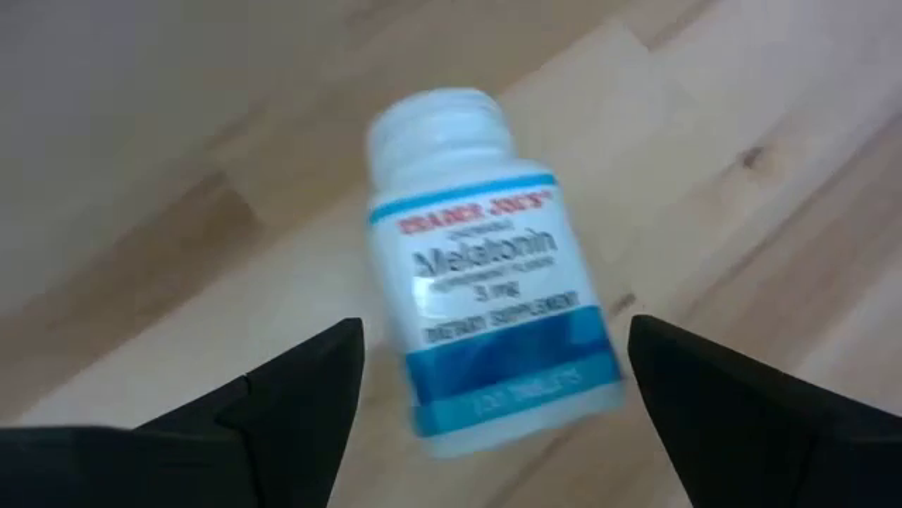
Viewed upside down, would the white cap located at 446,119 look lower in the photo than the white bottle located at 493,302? Yes
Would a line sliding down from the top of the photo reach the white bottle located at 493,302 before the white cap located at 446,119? No
